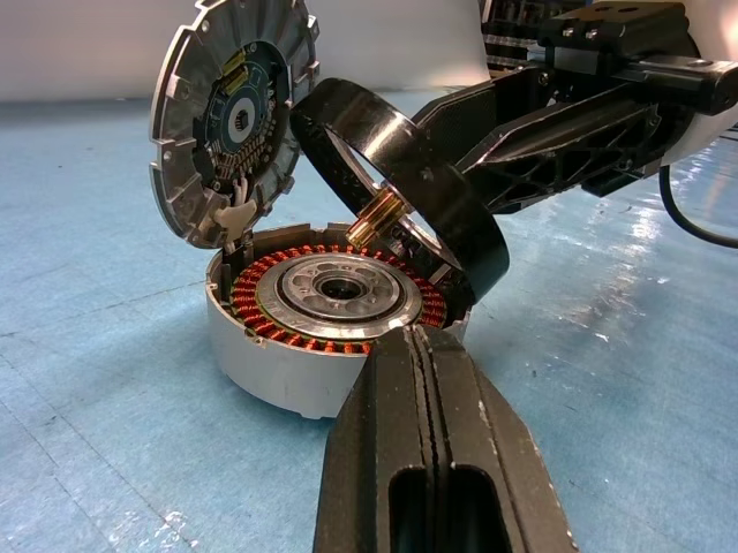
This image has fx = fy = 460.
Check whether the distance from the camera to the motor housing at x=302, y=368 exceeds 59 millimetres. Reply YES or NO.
YES
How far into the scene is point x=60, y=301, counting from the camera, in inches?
about 7.3 inches
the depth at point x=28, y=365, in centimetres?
about 15.2 centimetres
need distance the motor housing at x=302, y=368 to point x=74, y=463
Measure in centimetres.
about 6.8 centimetres
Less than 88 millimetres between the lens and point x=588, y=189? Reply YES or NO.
NO
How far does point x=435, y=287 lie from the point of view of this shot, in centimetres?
about 17.0 centimetres
